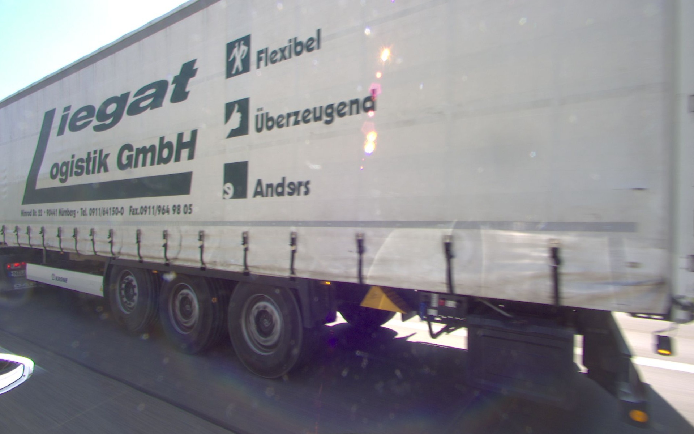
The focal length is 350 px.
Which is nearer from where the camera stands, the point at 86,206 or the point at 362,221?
the point at 362,221

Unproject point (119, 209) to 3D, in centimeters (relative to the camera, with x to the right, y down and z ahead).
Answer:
(-315, -19, 491)

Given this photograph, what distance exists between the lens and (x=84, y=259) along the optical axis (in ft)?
22.2

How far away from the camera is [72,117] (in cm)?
577

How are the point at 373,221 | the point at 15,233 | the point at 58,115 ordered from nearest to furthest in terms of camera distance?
the point at 373,221, the point at 58,115, the point at 15,233

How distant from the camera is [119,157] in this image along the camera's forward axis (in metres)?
4.92

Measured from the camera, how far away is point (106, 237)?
16.6 feet

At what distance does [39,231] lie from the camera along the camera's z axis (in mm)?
6442

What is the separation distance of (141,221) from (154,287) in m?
0.85

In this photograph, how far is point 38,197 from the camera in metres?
6.43

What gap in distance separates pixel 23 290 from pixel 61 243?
2489mm

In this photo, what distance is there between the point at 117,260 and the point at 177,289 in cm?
258

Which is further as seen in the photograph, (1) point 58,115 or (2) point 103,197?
(1) point 58,115

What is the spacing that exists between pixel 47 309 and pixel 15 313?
17.0 inches

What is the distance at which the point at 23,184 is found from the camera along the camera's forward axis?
682cm

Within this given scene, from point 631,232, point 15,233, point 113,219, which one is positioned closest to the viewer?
point 631,232

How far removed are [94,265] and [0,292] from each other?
337 centimetres

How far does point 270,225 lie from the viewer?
3372mm

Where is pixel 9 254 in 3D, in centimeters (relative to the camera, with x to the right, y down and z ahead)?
(-708, 62, 743)

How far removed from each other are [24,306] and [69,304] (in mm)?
712

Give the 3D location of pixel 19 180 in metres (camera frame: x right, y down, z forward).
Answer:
(-6.41, -0.82, 6.94)

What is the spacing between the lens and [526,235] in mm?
2418

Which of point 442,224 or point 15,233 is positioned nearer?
point 442,224
